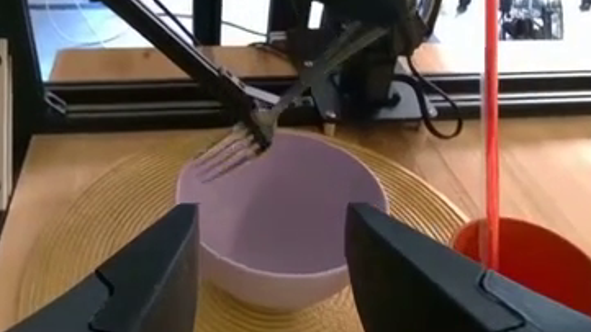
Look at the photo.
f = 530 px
> how much to nudge the hand left or right for the metal fork at (236, 146)
Report lengths in centimeters.
left 0.6 centimeters
> find the forward offset of the metal fork at (236, 146) from the fingertips along the gripper's axis
(A) 53.2 centimeters
(B) 15.9 centimeters
(C) 8.7 centimeters
(D) 29.1 centimeters
D
> How close are the fingertips to the bowl at (277, 223), distance-wise?
(A) 32.7 centimeters
(B) 16.1 centimeters
(C) 46.6 centimeters
(D) 23.0 centimeters
A
